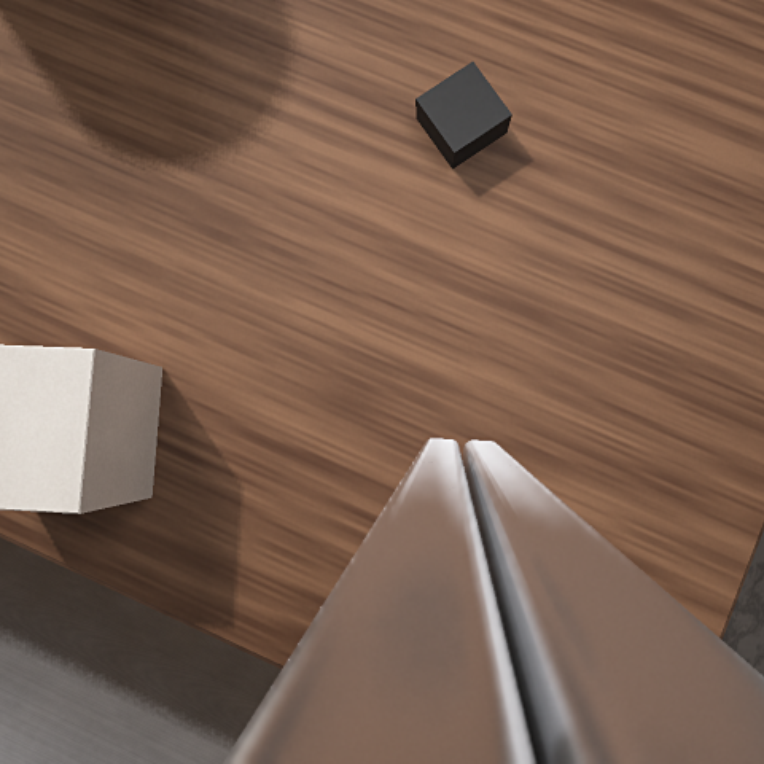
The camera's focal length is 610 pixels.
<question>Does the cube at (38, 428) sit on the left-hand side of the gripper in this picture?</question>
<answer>Yes</answer>
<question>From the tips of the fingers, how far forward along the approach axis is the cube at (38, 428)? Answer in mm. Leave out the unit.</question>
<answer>30</answer>
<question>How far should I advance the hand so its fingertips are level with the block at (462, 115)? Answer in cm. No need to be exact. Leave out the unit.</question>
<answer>9</answer>
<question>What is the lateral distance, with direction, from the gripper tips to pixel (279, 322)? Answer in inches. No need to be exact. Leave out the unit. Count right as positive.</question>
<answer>-2</answer>
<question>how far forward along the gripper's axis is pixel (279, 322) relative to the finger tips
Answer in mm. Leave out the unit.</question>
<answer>78</answer>
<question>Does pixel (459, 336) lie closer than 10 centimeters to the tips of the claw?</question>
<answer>Yes</answer>
